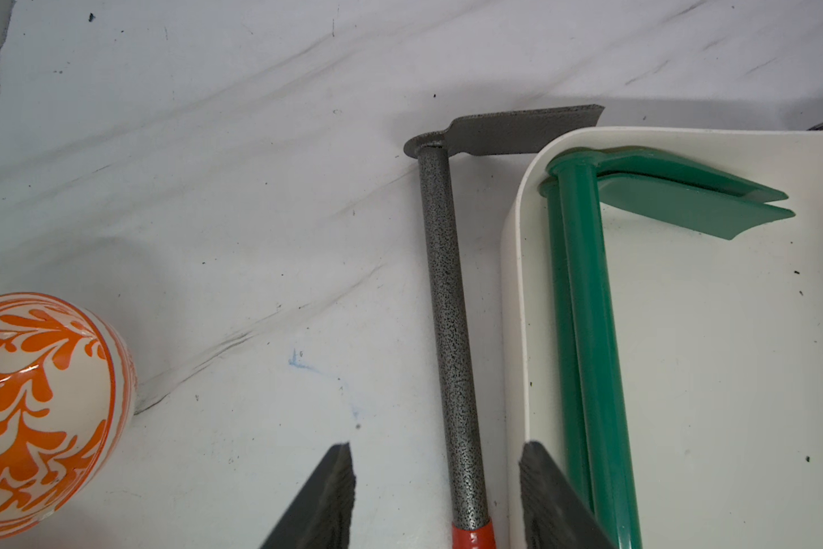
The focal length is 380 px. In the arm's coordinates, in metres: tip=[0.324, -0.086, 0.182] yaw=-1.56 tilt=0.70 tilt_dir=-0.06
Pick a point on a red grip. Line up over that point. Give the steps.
Red grip: at (473, 543)
Spot straight below the gripper: (404, 380)
Offset right in the picture ~ 0.040 m
Offset up in the picture ~ -0.084 m
Picture right, in the arm's axes = (cos(yaw), sin(yaw)) = (cos(-1.56), sin(-1.56)) = (0.011, -1.000)
Picture up, in the arm's axes = (-sin(yaw), cos(yaw)) = (1.000, 0.011)
Move = offset right * picture right + offset up * picture up = 0.040 * (0.011, -1.000) + (-0.084) * (1.000, 0.011) = (-0.084, -0.041) m
New position = tip + move = (0.324, -0.086) + (-0.084, -0.041) = (0.240, -0.127) m
Distance to move = sqrt((-0.084)**2 + (-0.041)**2) = 0.093 m
Already lined up (within 0.02 m)? 0.093 >= 0.02, so no
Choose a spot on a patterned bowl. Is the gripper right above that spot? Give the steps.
Patterned bowl: at (16, 391)
Spot straight below the gripper: (404, 380)
Offset right in the picture ~ -0.236 m
Offset up in the picture ~ -0.001 m
Picture right, in the arm's axes = (cos(yaw), sin(yaw)) = (cos(-1.56), sin(-1.56)) = (0.011, -1.000)
Picture up, in the arm's axes = (-sin(yaw), cos(yaw)) = (1.000, 0.011)
Move = offset right * picture right + offset up * picture up = -0.236 * (0.011, -1.000) + (-0.001) * (1.000, 0.011) = (-0.004, 0.236) m
New position = tip + move = (0.324, -0.086) + (-0.004, 0.236) = (0.320, 0.150) m
Distance to move = sqrt((-0.004)**2 + 0.236**2) = 0.236 m
Lined up (within 0.02 m)? 0.236 >= 0.02, so no
